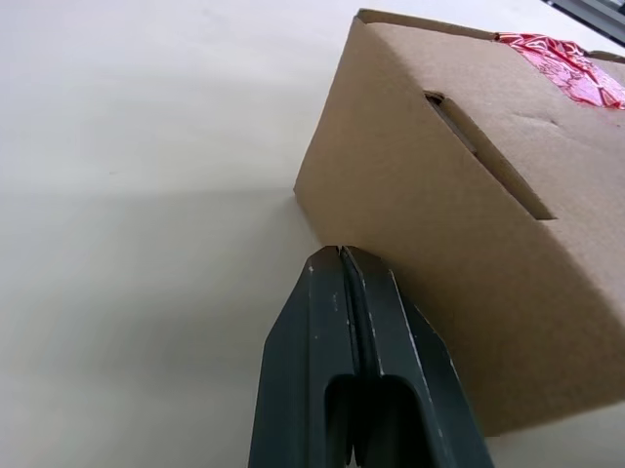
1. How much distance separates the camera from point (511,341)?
Roughly 6.7 centimetres
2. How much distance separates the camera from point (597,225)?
Roughly 6.6 centimetres
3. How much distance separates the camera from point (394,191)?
Roughly 8.5 centimetres
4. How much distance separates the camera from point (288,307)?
Roughly 6.8 centimetres
